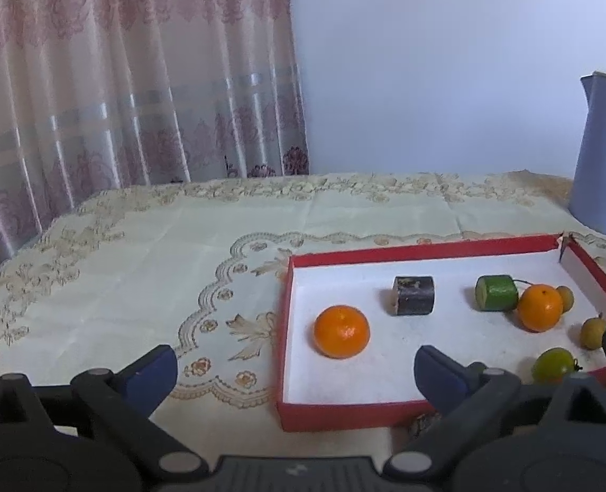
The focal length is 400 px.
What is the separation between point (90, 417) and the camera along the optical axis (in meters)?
0.074

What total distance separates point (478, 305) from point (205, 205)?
0.441m

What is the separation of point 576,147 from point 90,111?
1.375 m

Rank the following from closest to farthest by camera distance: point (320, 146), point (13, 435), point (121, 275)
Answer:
point (13, 435) → point (121, 275) → point (320, 146)

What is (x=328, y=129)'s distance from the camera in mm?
1332

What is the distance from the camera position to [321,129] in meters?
1.348

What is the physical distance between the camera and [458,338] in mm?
310

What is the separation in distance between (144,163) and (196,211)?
19.30 inches

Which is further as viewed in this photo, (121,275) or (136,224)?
(136,224)

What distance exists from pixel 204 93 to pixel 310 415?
99.9 centimetres

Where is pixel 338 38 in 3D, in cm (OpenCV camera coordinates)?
(11.8, -67.5, 115.7)

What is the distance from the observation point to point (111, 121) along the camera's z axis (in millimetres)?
823

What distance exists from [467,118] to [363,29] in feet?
1.401

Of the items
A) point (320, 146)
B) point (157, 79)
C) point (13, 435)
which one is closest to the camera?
point (13, 435)

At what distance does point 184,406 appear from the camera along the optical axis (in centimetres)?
27.4

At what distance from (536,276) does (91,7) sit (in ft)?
3.183

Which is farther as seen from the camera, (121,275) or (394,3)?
(394,3)

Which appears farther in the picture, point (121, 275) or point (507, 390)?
point (121, 275)

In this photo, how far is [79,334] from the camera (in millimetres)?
353

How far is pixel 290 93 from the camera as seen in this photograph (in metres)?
1.319

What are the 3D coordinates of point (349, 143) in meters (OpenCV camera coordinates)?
(0.161, -0.352, 1.317)

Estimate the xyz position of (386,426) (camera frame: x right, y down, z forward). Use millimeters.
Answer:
(57, 122, 244)

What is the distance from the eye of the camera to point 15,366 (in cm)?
30.7
